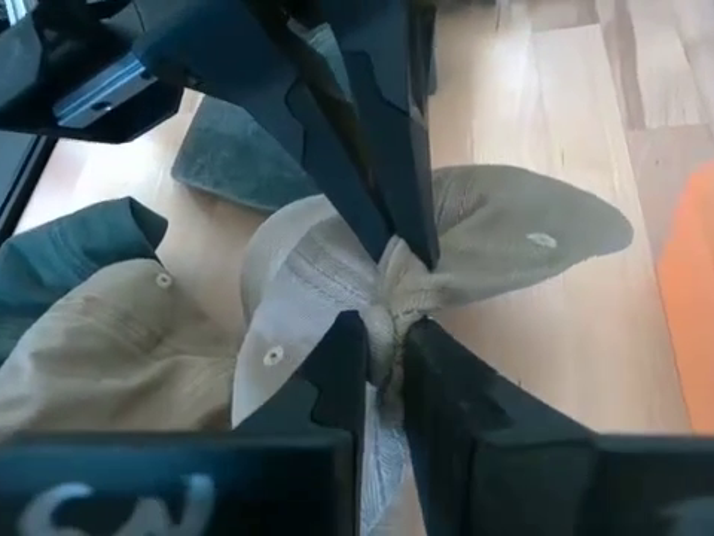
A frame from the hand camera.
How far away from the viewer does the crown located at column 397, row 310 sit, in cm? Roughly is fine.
11
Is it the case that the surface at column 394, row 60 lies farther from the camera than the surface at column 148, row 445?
Yes
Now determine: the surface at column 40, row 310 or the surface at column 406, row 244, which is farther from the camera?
surface at column 40, row 310
